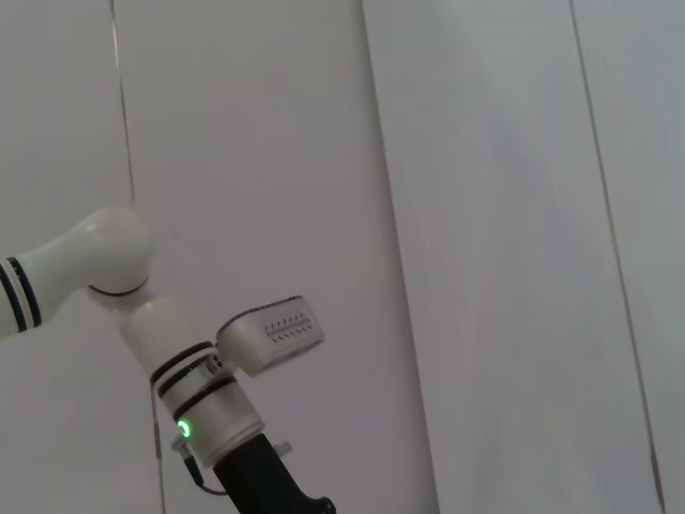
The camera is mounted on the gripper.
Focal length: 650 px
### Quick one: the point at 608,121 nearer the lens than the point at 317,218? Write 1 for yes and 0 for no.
1

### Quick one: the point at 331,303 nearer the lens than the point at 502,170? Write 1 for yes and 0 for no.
0

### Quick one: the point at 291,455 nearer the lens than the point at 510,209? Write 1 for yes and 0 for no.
0

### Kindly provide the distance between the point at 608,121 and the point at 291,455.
576mm

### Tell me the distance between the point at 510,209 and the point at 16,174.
583mm

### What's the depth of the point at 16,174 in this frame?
789mm

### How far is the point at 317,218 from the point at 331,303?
121mm

